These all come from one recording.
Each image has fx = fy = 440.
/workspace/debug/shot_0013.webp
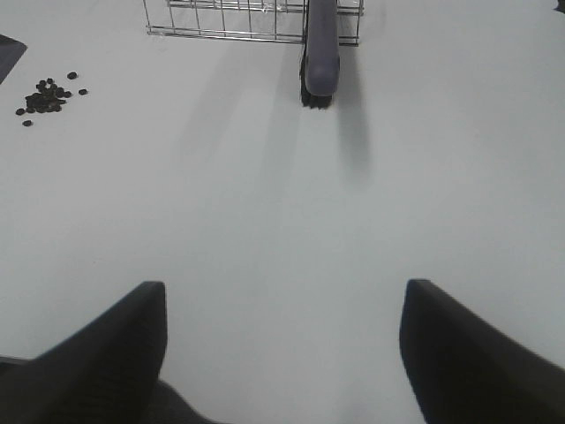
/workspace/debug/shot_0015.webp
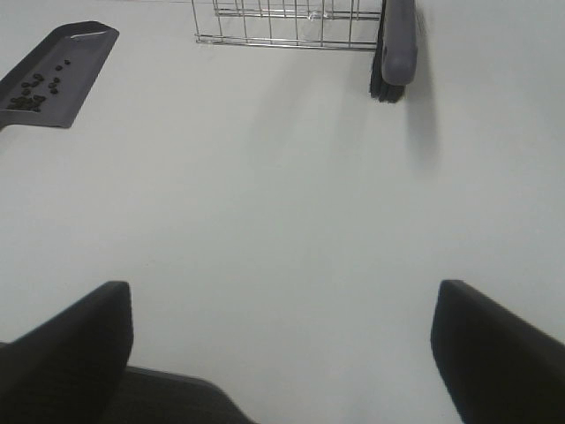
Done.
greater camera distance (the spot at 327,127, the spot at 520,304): spot at 327,127
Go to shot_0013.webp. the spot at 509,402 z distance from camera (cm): 7.0
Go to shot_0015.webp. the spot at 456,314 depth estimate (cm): 10.8
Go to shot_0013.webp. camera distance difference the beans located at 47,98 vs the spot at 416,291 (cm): 40.8
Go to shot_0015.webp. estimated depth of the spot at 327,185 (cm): 44.4
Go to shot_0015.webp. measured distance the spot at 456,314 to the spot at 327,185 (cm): 33.9
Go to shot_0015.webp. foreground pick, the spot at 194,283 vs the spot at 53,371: spot at 53,371
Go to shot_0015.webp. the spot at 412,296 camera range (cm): 36.0
